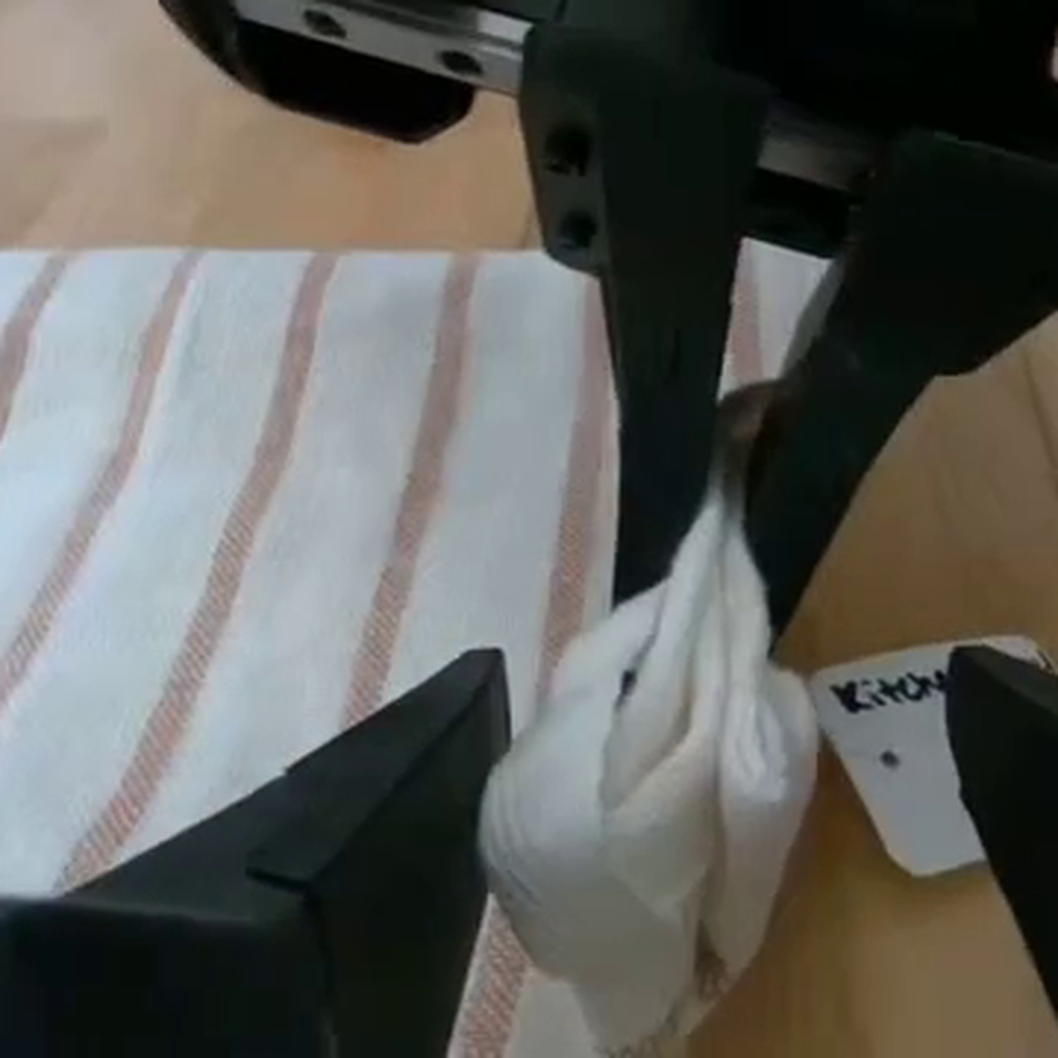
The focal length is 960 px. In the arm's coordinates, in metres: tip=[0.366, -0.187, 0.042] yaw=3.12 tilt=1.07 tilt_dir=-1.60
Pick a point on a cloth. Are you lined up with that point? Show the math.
Cloth: at (650, 783)
Going straight down, the gripper lands at: (725, 703)
Error right in the image: about -0.009 m
Error up in the image: about -0.011 m
Image right, in the arm's axes = (cos(yaw), sin(yaw)) = (cos(3.12), sin(3.12)) = (-1.000, 0.022)
Image up, in the arm's axes = (-sin(yaw), cos(yaw)) = (-0.022, -1.000)
Move = error right * image right + error up * image up = -0.009 * (-1.000, 0.022) + (-0.011) * (-0.022, -1.000) = (0.009, 0.011) m
Target = tip + move = (0.366, -0.187) + (0.009, 0.011) = (0.375, -0.176) m
Distance to move = sqrt(0.009^2 + 0.011^2) = 0.014 m
Lined up (within 0.02 m)? 0.014 < 0.02, so yes
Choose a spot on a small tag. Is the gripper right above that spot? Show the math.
Small tag: at (880, 695)
Going straight down, the gripper lands at: (725, 703)
Error right in the image: about 0.032 m
Error up in the image: about 0.030 m
Image right, in the arm's axes = (cos(yaw), sin(yaw)) = (cos(3.12), sin(3.12)) = (-1.000, 0.022)
Image up, in the arm's axes = (-sin(yaw), cos(yaw)) = (-0.022, -1.000)
Move = error right * image right + error up * image up = 0.032 * (-1.000, 0.022) + 0.030 * (-0.022, -1.000) = (-0.033, -0.029) m
Target = tip + move = (0.366, -0.187) + (-0.033, -0.029) = (0.333, -0.216) m
Distance to move = sqrt((-0.033)^2 + (-0.029)^2) = 0.044 m
Lined up (within 0.02 m)? 0.044 >= 0.02, so no
